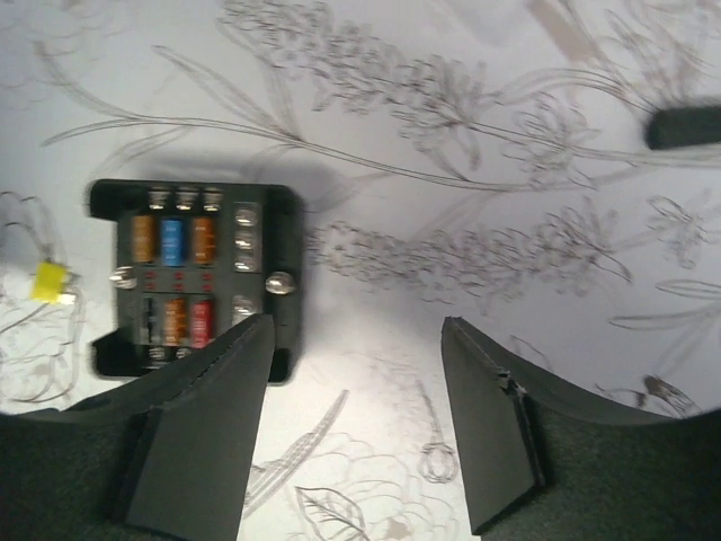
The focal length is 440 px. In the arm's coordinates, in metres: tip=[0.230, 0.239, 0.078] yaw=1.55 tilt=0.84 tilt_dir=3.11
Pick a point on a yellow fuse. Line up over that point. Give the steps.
Yellow fuse: pixel (51, 275)
Going straight down, the gripper lands at: (352, 304)
Offset right in the picture: about -0.148 m
Offset up in the picture: about 0.015 m
Picture right, in the arm's axes = (cos(yaw), sin(yaw)) = (cos(1.55), sin(1.55)) = (0.021, 1.000)
Picture up, in the arm's axes = (-sin(yaw), cos(yaw)) = (-1.000, 0.021)
Move = offset right * picture right + offset up * picture up = -0.148 * (0.021, 1.000) + 0.015 * (-1.000, 0.021) = (-0.018, -0.148) m
Goal = tip + move = (0.230, 0.239) + (-0.018, -0.148) = (0.212, 0.091) m
Distance to move = sqrt((-0.018)^2 + (-0.148)^2) = 0.149 m
Lined up to begin with (within 0.02 m)? 0.149 >= 0.02, so no
